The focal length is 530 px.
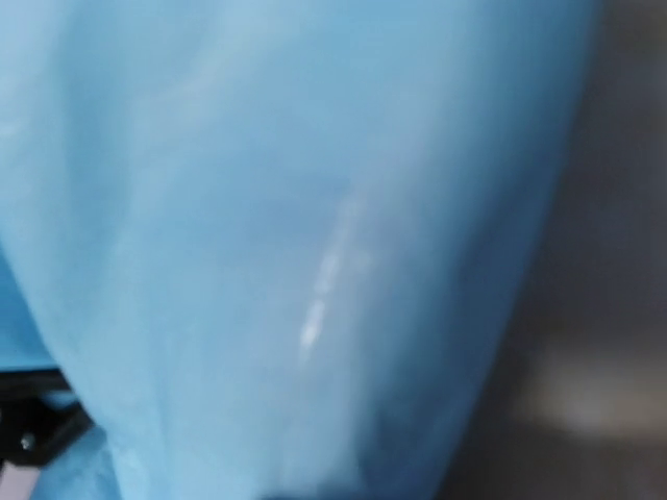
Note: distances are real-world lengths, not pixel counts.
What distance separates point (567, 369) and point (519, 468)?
2.1cm

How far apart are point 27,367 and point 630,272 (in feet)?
0.682

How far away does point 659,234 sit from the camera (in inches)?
2.55

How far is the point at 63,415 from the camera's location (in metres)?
0.218

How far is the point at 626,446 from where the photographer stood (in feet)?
0.225

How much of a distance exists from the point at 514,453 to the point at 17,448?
0.216 metres

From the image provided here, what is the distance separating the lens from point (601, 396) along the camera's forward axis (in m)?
0.072

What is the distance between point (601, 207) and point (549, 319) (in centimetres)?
1.9

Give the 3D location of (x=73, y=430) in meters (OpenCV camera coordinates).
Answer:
(-0.114, 0.081, 0.218)

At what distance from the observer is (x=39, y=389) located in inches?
7.48

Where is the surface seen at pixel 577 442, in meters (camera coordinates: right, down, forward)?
(0.039, 0.030, 0.075)

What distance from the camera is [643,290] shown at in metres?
0.067

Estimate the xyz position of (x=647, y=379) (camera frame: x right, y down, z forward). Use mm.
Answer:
(45, 18, 66)

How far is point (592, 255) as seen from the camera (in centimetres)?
7.3

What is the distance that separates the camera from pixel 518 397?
0.277ft

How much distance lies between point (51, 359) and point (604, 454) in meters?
0.193

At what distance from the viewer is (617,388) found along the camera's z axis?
7.0 centimetres

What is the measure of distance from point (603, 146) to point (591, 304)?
0.023 metres
